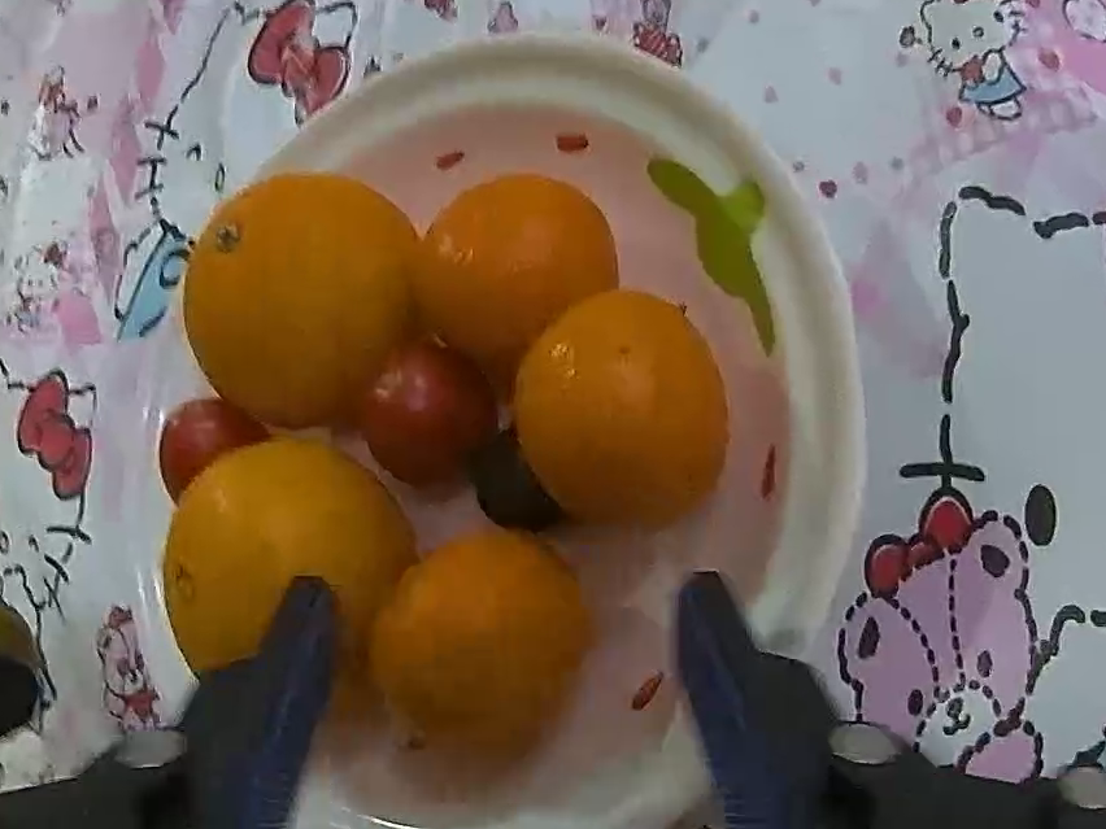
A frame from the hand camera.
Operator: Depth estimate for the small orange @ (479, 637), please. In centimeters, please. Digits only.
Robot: 13.4
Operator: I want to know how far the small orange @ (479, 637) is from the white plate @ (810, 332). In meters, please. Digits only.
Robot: 0.077
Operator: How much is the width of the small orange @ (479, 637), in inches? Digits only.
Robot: 1.5
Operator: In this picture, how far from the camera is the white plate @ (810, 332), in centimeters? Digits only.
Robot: 13.0
